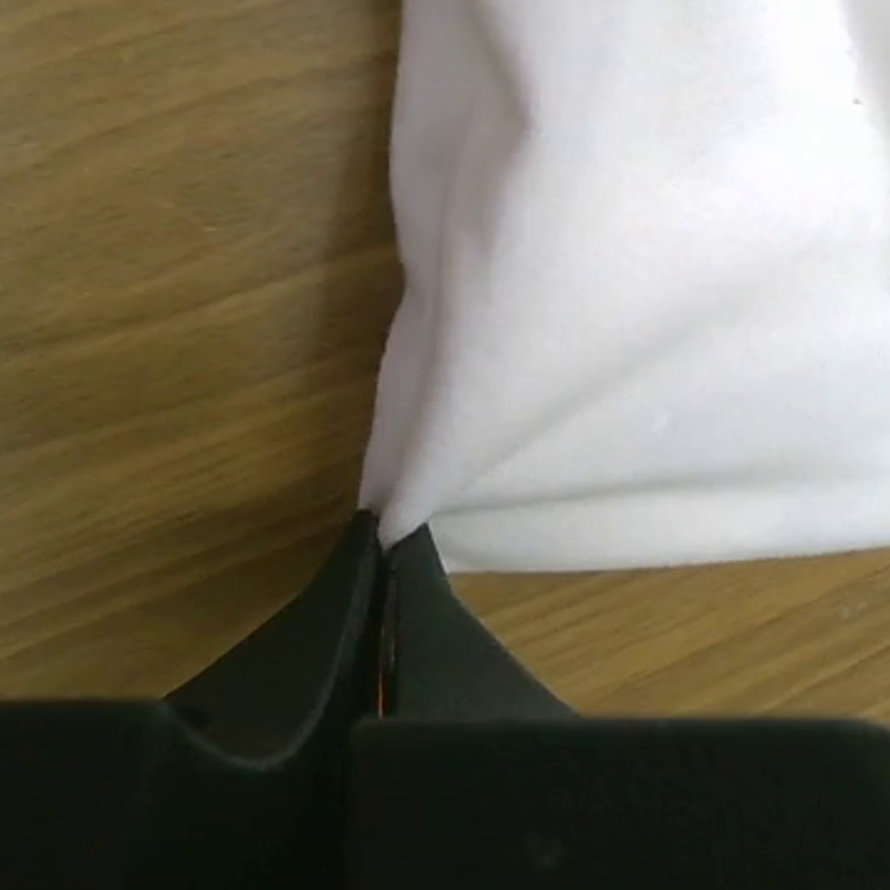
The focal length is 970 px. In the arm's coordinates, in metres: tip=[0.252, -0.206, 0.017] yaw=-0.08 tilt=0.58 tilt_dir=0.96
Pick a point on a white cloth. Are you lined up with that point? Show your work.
White cloth: at (804, 115)
Where the gripper would land: (376, 519)
Error right in the picture ≈ 0.063 m
Error up in the picture ≈ 0.061 m
Picture right, in the arm's axes = (cos(yaw), sin(yaw)) = (cos(-0.08), sin(-0.08)) = (0.997, -0.080)
Picture up, in the arm's axes = (-sin(yaw), cos(yaw)) = (0.080, 0.997)
Move = error right × picture right + error up × picture up = 0.063 × (0.997, -0.080) + 0.061 × (0.080, 0.997) = (0.068, 0.056) m
Goal = tip + move = (0.252, -0.206) + (0.068, 0.056) = (0.320, -0.150) m
Distance to move = √(0.068² + 0.056²) = 0.088 m
Lined up (within 0.02 m)? 0.088 ≥ 0.02, so no
